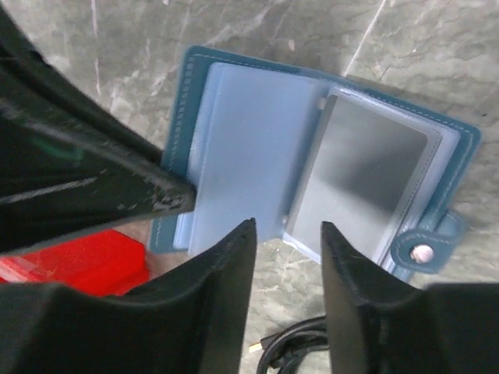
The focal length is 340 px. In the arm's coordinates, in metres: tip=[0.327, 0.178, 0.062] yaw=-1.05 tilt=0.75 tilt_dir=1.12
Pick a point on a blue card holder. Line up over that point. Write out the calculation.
Blue card holder: pixel (246, 111)
Where the gripper would land: (325, 201)
Gap right in the picture ~ -0.021 m
Gap up in the picture ~ 0.050 m
Picture right, in the arm's axes = (cos(yaw), sin(yaw)) = (cos(-1.05), sin(-1.05)) = (0.498, -0.867)
Picture up, in the arm's axes = (-sin(yaw), cos(yaw)) = (0.867, 0.498)
Move = gap right * picture right + gap up * picture up = -0.021 * (0.498, -0.867) + 0.050 * (0.867, 0.498) = (0.033, 0.043) m
New position = tip + move = (0.327, 0.178) + (0.033, 0.043) = (0.360, 0.221) m
Distance to move = sqrt(0.033**2 + 0.043**2) = 0.054 m
Lined up before the move (within 0.02 m)? 0.054 >= 0.02, so no
